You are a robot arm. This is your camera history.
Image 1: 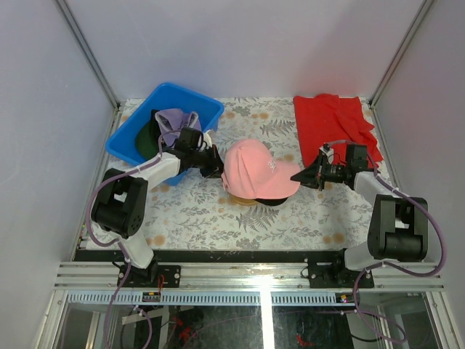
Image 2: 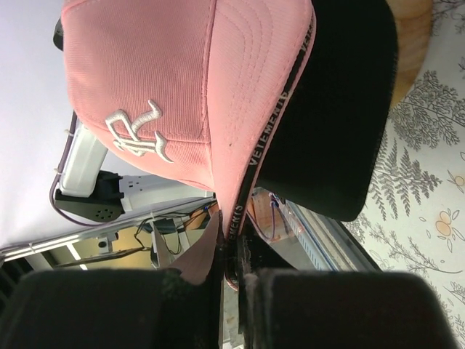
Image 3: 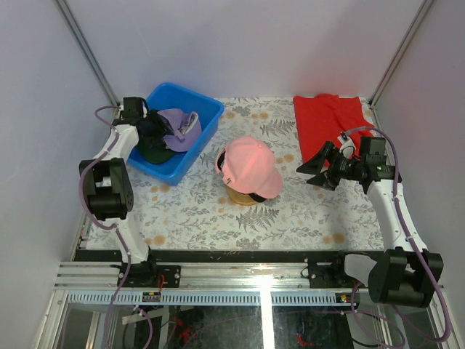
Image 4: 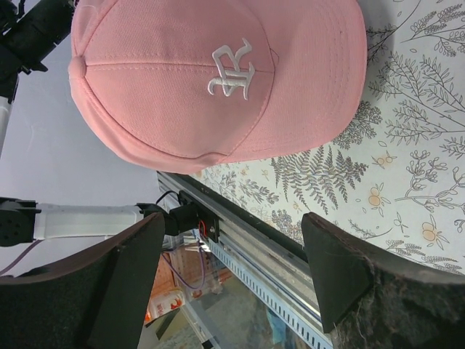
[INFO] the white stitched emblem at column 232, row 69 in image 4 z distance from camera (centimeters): 20.7
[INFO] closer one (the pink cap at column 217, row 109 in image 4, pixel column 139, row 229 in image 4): pixel column 139, row 229 in image 4
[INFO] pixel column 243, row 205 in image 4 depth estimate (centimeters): 53.0
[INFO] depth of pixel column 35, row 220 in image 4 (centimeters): 48.8
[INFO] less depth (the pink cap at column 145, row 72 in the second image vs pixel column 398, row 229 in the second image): pink cap at column 145, row 72 in the second image
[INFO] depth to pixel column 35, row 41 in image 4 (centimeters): 44.6
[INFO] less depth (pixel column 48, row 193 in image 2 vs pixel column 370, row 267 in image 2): pixel column 370, row 267 in image 2
